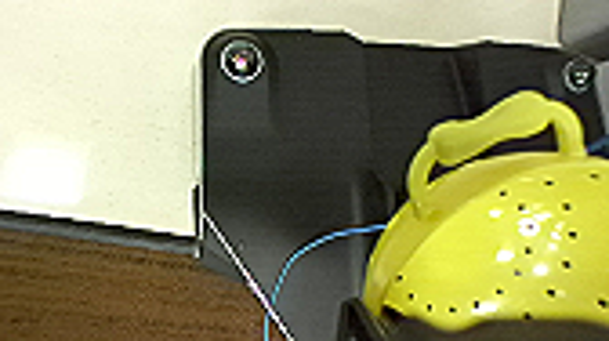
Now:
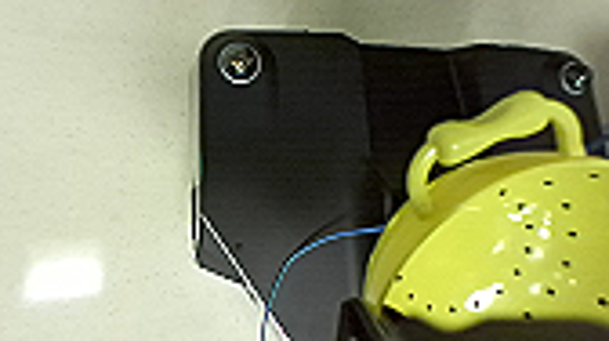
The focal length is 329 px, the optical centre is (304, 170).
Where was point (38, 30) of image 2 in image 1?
out of view
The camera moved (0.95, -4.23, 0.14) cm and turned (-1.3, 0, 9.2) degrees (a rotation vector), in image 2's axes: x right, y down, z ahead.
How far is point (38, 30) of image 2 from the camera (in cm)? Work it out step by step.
In image 1: out of view, so can't triangulate
Depth by eye ≈ 67.2 cm
